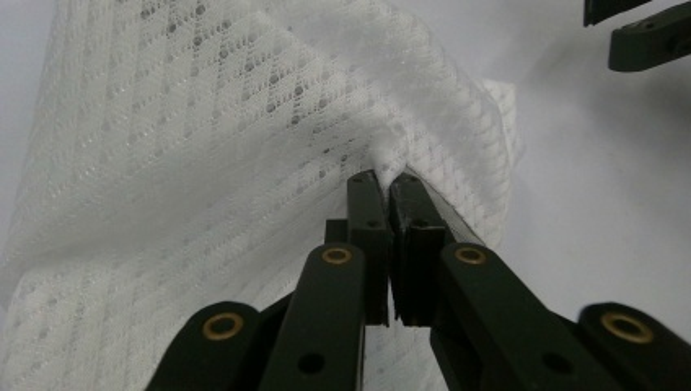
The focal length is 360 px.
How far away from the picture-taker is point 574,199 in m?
0.169

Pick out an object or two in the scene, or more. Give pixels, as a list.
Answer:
- crumpled white mesh fabric bag [202, 163]

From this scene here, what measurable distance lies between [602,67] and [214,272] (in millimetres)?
239

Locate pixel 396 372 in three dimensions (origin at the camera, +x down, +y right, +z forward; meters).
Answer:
(0.055, 0.016, 0.110)

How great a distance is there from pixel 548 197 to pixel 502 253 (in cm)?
4.1

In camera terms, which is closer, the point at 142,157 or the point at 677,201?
the point at 142,157

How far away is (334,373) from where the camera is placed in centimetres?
4.7

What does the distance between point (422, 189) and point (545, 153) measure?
0.110 meters

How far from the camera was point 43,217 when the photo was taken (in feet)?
0.364

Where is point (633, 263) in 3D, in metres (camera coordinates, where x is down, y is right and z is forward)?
(0.032, 0.135, 0.165)

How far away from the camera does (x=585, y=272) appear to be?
157 mm

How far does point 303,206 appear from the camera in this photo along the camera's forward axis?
120 millimetres

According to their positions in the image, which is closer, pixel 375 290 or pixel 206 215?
pixel 375 290

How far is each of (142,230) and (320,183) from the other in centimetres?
6.3

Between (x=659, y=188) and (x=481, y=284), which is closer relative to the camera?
(x=481, y=284)

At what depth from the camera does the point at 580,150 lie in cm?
18.1

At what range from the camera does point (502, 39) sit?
197 mm

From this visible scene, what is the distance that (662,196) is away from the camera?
0.602ft
